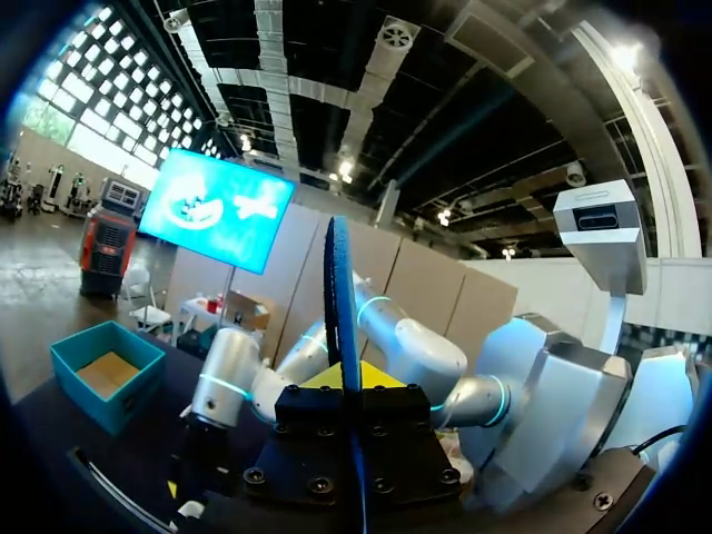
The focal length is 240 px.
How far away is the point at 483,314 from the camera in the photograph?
2.343 m

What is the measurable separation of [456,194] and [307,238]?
22.025 feet

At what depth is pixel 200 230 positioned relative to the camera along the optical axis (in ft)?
4.271

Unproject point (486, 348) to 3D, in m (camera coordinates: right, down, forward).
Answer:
(0.335, 0.193, 0.506)

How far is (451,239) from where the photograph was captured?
8646 mm

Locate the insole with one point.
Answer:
[340, 289]

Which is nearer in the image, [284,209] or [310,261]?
[284,209]

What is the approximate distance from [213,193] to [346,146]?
6.266 meters

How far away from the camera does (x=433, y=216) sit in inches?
338.36

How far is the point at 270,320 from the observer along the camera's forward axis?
2196mm

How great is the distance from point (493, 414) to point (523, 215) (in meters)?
8.286

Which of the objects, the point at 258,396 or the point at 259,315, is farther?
the point at 259,315

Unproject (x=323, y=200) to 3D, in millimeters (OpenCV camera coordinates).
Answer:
(-1194, -2747, 8703)

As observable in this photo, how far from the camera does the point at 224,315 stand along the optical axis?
1671 mm

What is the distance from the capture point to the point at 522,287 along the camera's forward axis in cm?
243.4

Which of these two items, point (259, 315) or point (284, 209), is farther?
point (259, 315)

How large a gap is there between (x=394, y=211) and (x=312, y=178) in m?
3.474

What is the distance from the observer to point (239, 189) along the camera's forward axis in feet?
4.450
